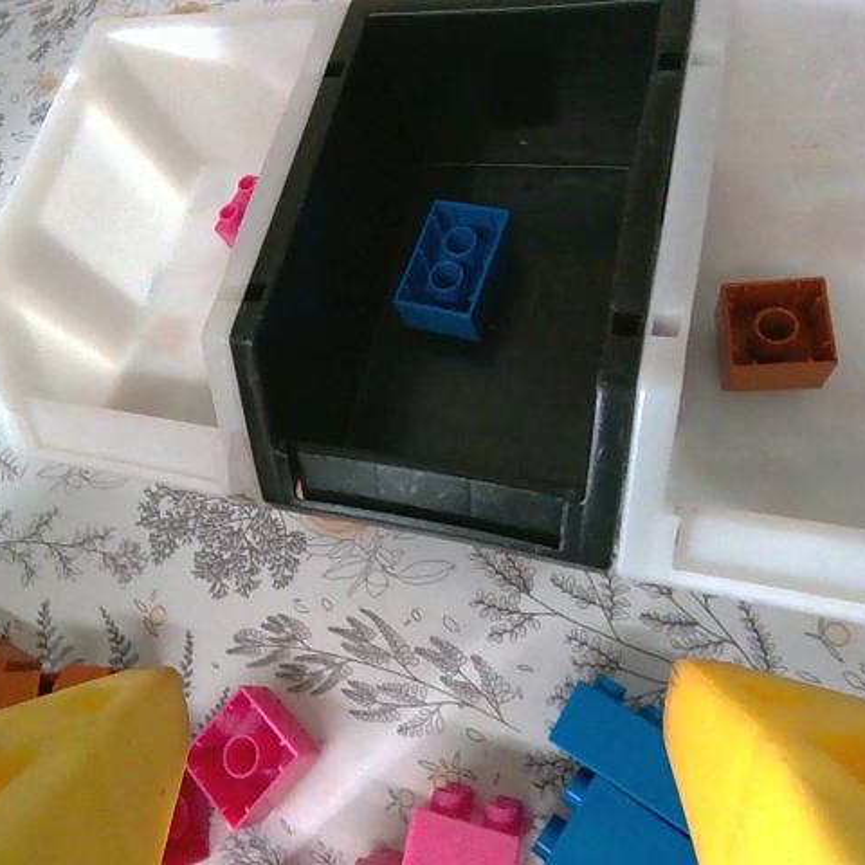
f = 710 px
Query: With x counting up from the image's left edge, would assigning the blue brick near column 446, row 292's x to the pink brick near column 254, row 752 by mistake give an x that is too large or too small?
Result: too large
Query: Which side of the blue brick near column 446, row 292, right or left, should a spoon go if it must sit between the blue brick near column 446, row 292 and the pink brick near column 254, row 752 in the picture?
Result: left
